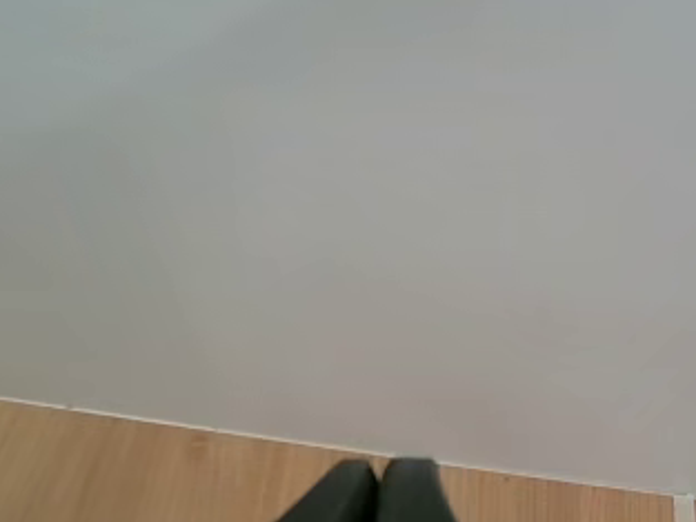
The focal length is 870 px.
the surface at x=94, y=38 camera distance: 33.4cm
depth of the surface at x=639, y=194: 33.3cm
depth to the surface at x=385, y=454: 49.3cm
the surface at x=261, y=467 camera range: 48.8cm
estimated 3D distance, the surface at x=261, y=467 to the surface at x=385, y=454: 6.9cm
